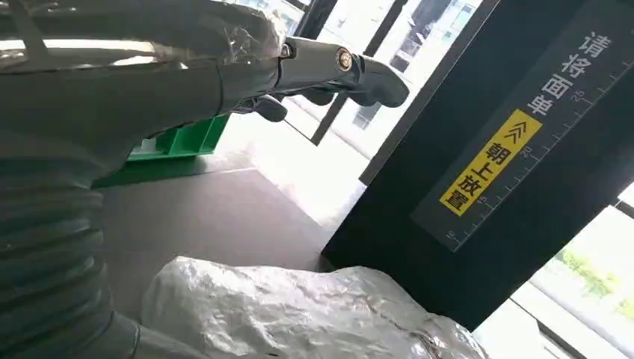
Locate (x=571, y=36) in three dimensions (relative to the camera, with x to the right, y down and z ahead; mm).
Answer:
(172, -100, 218)

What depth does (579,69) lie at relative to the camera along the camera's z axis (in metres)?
0.217

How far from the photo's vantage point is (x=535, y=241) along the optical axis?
0.780ft

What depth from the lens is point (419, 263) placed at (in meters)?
0.281

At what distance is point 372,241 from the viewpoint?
301 mm

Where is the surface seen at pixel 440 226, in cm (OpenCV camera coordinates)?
(10.0, 3.8, 27.0)

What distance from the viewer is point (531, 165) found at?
0.772 feet

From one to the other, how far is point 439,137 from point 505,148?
5.0cm

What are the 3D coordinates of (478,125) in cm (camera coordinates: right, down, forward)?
(12.3, -4.4, 25.0)

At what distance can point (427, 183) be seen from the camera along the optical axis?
0.273 m

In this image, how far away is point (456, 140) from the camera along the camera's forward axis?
0.259m

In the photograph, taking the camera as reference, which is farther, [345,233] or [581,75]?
[345,233]

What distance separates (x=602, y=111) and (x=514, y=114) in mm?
52

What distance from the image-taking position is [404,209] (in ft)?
0.931

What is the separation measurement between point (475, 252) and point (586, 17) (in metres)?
0.182

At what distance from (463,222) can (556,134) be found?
0.301 ft

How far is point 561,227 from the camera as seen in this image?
0.752 feet

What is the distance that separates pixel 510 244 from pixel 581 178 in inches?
2.65

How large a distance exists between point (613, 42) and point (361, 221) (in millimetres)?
223
